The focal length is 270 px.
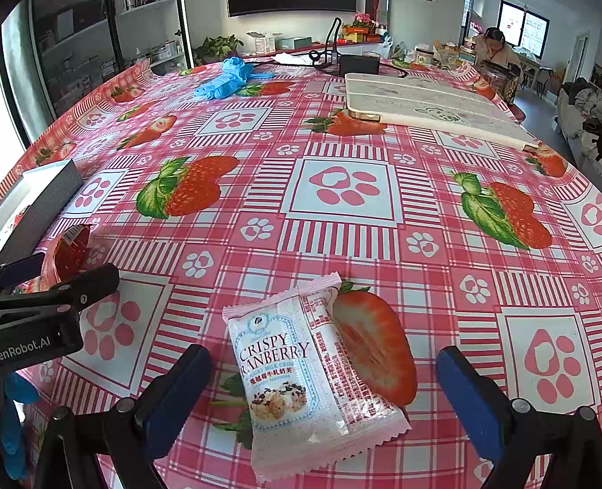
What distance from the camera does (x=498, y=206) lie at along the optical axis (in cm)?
16.4

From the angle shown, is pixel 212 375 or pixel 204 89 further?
pixel 204 89

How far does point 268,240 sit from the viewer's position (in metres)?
0.154

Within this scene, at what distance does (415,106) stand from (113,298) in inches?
13.18

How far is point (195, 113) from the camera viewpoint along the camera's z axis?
1.026 feet

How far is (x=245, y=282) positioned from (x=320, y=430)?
8.2 centimetres

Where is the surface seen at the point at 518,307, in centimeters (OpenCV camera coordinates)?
(12.1, 3.3, 11.2)

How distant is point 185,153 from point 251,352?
21.2 centimetres

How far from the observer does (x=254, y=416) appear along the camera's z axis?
3.10 inches

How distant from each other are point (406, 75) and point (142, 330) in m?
0.544

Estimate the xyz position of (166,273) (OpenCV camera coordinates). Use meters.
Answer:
(-0.079, 0.015, 0.144)

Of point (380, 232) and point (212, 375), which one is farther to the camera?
point (380, 232)

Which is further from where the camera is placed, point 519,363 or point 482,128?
point 482,128

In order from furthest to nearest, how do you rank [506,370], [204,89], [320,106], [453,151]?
[204,89] > [320,106] > [453,151] > [506,370]

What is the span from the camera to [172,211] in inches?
7.05

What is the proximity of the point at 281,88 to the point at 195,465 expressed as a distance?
1.371ft

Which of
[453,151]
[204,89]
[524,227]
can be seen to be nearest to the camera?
[524,227]

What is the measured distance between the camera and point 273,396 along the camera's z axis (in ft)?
0.273

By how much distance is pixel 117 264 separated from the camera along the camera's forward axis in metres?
0.152

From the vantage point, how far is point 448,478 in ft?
0.215

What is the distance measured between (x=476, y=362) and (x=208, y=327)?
0.130 m

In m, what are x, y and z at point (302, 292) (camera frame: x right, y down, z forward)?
(0.000, 0.021, 0.120)

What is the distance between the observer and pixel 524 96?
2.428 m
